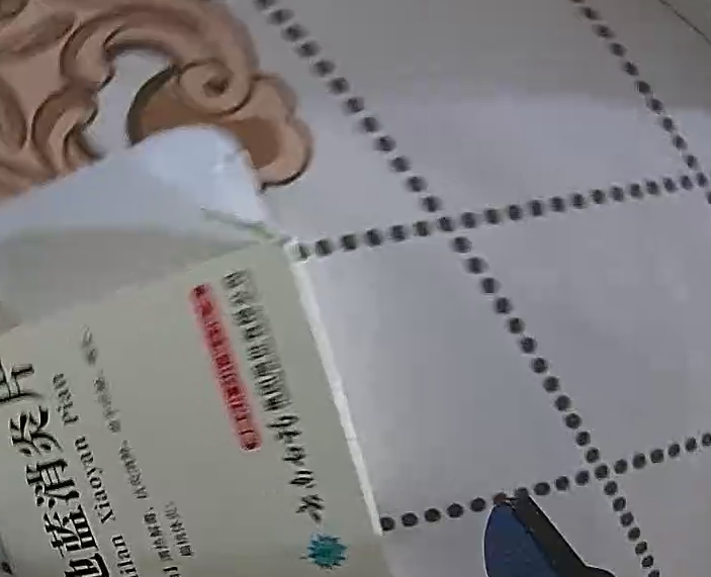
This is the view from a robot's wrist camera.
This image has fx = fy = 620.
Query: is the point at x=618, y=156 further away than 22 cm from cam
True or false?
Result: false
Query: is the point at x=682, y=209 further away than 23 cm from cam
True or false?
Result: false
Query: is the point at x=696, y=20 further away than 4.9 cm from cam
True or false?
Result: true
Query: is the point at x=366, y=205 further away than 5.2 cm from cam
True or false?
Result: true
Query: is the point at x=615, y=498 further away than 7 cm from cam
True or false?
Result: true
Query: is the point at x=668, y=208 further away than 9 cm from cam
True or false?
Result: true
